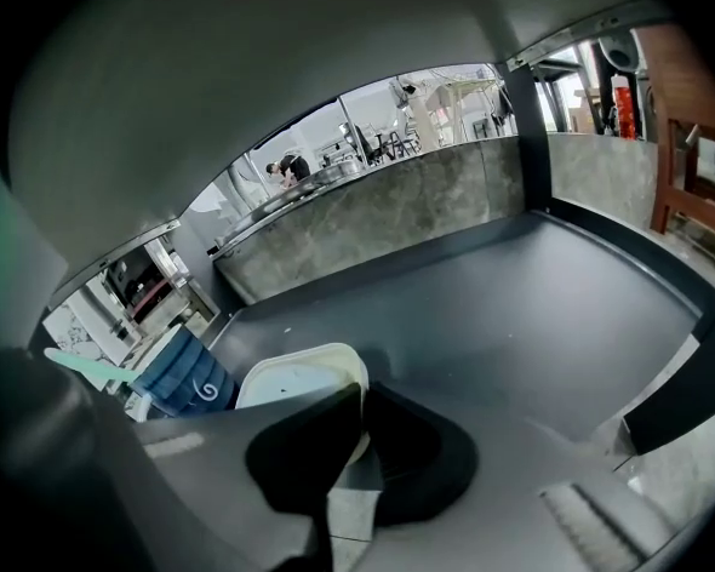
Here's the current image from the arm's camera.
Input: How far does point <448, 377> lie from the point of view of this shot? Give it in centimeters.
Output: Somewhere near 11.0 cm.
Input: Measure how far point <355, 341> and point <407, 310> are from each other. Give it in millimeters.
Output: Around 60 mm, point to point.
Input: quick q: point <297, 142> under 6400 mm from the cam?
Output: Yep.
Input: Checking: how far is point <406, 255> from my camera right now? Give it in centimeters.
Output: About 28.0 cm from the camera.
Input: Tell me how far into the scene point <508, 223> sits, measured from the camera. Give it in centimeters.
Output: Approximately 23.0 cm.
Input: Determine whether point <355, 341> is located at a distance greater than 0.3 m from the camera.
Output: Nope.
